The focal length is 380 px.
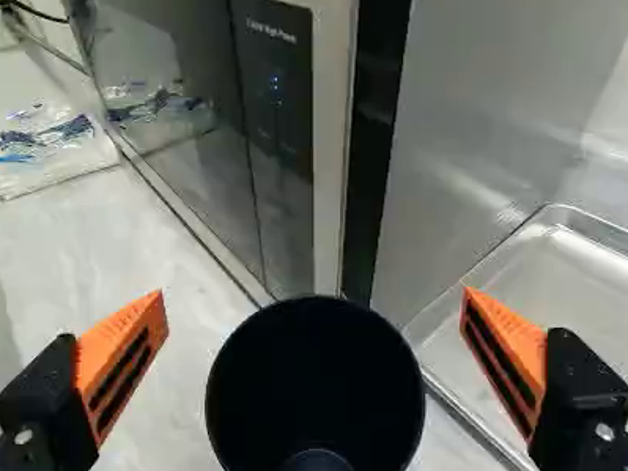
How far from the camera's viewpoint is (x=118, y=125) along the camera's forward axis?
1.654 ft

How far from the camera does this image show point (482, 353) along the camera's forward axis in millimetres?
164

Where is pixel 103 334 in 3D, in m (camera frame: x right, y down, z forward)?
(-0.079, 0.037, 0.142)

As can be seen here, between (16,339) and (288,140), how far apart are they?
1.197 ft

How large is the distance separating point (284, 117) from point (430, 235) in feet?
0.452

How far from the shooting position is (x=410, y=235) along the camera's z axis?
0.781ft

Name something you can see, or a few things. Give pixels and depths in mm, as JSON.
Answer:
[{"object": "microwave", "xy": [326, 89], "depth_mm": 148}, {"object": "plastic packet", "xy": [43, 148], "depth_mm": 537}, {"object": "black cup", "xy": [317, 413], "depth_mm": 261}]

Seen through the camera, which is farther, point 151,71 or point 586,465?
point 151,71

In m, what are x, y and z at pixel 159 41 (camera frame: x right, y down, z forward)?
(-0.111, -0.139, 0.261)

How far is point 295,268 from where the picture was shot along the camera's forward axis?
254 mm

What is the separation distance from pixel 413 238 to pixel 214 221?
7.70 inches

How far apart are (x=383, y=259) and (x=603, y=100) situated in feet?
1.314

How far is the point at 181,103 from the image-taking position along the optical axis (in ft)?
0.924

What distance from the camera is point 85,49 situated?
17.70 inches

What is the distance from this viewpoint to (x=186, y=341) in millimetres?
363

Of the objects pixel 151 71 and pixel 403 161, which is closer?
pixel 403 161

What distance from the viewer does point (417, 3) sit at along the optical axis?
0.136 meters

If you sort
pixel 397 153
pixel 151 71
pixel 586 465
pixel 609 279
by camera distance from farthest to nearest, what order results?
pixel 609 279
pixel 151 71
pixel 397 153
pixel 586 465
